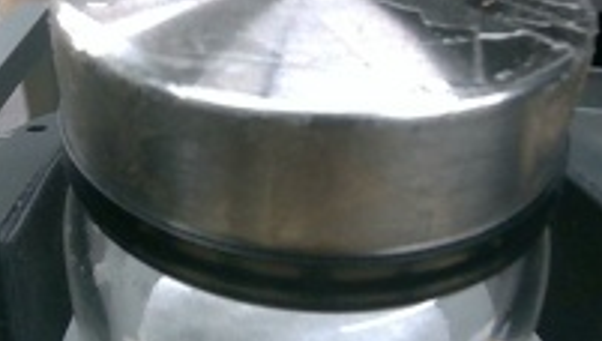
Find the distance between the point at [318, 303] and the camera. Its depth is about 6.7 centimetres.
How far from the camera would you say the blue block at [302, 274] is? I can't spot any blue block.
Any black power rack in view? no
